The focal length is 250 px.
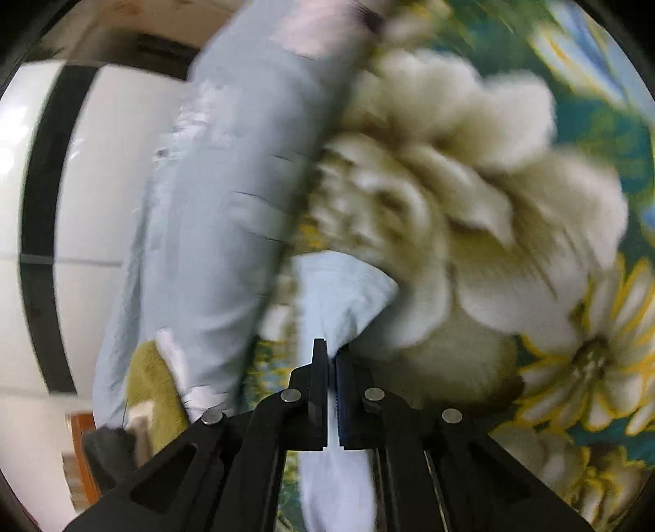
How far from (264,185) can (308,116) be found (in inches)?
2.49

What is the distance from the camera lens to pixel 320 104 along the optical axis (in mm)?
156

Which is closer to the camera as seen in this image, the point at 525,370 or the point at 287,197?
the point at 525,370

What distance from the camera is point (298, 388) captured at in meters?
0.088

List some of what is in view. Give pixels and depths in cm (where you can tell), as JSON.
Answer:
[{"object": "white wall", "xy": [107, 164]}, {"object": "grey-blue quilt", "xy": [225, 184], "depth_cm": 18.3}, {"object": "floral blanket", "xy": [471, 184], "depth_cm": 11.2}, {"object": "shirt", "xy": [340, 299], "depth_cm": 14.8}]

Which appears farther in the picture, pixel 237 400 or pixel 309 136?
pixel 237 400

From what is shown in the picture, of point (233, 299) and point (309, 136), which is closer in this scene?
point (309, 136)

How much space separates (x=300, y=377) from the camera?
96 mm

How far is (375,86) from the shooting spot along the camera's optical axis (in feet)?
0.479

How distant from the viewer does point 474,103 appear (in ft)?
0.334

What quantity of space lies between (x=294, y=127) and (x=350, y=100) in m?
0.053

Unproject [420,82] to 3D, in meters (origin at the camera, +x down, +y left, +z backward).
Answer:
(-0.132, -0.063, -0.122)

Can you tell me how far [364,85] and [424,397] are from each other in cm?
22.3

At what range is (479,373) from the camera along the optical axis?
0.352 feet

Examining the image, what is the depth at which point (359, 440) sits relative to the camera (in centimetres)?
6.6

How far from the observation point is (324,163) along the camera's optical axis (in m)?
0.181

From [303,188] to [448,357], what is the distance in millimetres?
157

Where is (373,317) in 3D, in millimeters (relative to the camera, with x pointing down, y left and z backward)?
(22, -26, -139)
